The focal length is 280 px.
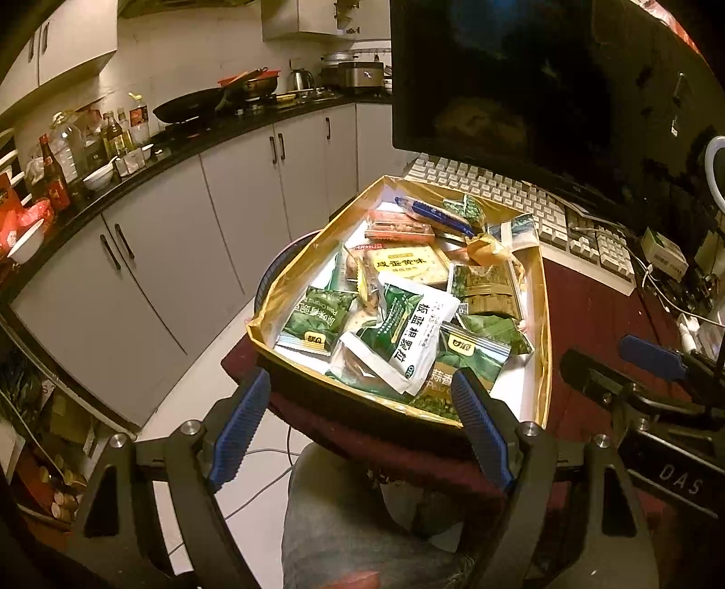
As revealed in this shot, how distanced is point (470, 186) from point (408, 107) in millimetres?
179

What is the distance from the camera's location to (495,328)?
19.5cm

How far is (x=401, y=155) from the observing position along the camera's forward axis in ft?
4.990

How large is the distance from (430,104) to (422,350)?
42.2cm

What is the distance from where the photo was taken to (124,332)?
0.639 meters

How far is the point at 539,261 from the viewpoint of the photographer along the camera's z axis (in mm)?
259

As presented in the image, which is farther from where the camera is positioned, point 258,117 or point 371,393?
point 258,117

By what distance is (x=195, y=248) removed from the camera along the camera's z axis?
0.841 m

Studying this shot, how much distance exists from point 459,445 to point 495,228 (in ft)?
0.930

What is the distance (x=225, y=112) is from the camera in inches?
38.07

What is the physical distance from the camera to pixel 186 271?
0.832m

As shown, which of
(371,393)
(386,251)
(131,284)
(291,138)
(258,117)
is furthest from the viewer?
(291,138)

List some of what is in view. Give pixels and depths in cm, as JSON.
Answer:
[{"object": "yellow cracker pack", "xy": [404, 265], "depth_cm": 24.2}, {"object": "blue bar", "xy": [431, 212], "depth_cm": 25.5}, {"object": "white keyboard", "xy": [521, 198], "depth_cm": 38.7}, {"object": "white-and-green sachet", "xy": [408, 326], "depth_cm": 19.6}, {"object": "shallow gold cardboard tray", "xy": [543, 317], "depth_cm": 21.0}]

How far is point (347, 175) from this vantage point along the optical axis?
1.606 meters

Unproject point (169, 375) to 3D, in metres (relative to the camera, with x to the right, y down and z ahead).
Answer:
(-0.741, 0.306, 0.859)

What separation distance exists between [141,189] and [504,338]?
89.0 centimetres

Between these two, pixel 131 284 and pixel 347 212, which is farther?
pixel 131 284

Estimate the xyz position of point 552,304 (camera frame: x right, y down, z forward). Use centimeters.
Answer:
(22.1, 1.0, 27.2)
